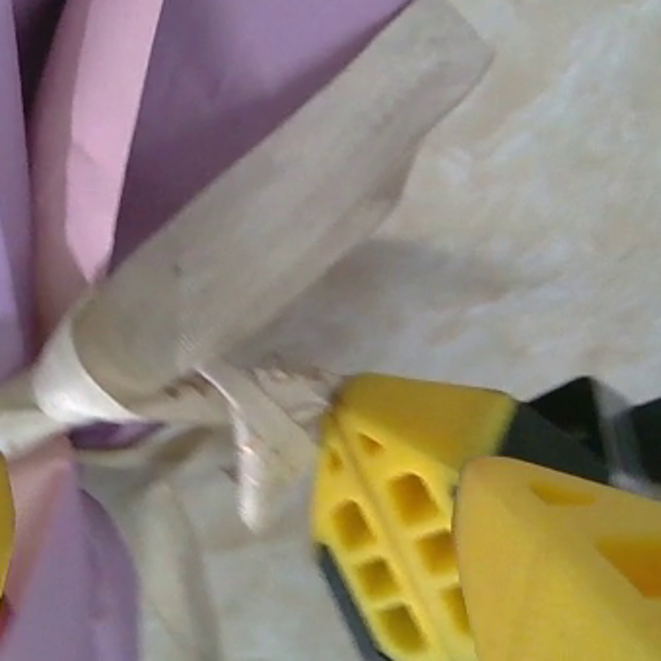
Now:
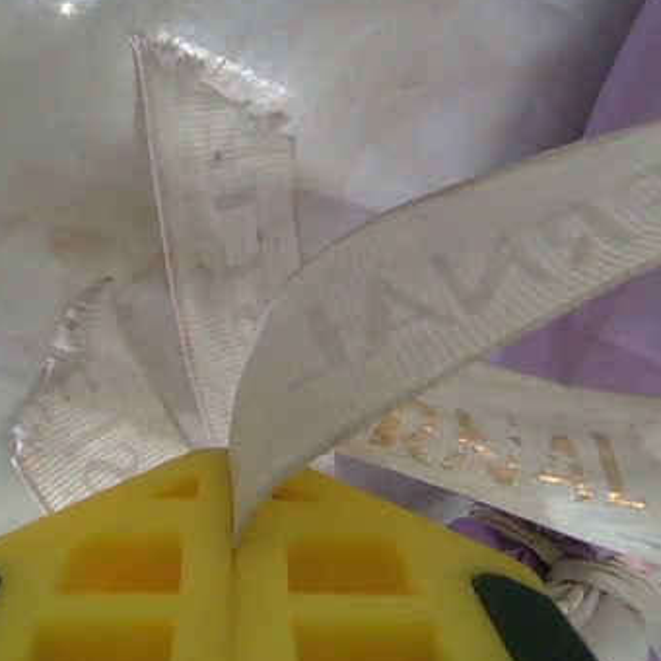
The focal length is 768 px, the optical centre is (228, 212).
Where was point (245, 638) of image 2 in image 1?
on the gripper
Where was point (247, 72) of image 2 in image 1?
out of view
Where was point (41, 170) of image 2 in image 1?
out of view
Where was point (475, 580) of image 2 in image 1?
on the gripper
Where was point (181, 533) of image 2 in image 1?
on the gripper
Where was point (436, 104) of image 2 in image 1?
out of view
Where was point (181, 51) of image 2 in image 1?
out of view
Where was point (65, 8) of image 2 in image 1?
out of view
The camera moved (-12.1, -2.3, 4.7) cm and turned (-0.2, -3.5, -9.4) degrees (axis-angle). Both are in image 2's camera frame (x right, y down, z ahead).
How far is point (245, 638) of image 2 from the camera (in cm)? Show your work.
Match in image 1: it moves with the camera, so can't triangulate
Estimated depth: about 5.6 cm
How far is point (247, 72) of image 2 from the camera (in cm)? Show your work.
Match in image 1: out of view, so can't triangulate
Estimated depth: about 11.1 cm
